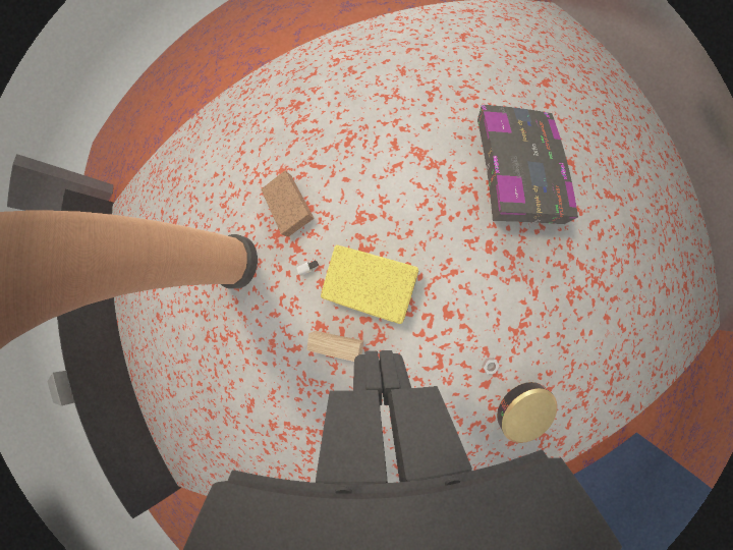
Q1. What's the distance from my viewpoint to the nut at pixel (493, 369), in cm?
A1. About 29.0 cm

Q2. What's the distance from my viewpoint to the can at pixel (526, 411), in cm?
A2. About 24.8 cm

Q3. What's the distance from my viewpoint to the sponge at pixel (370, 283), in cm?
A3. About 31.0 cm

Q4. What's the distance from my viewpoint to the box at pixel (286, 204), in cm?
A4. About 34.8 cm

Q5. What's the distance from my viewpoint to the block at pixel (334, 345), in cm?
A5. About 32.0 cm

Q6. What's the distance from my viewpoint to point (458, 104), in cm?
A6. About 32.2 cm

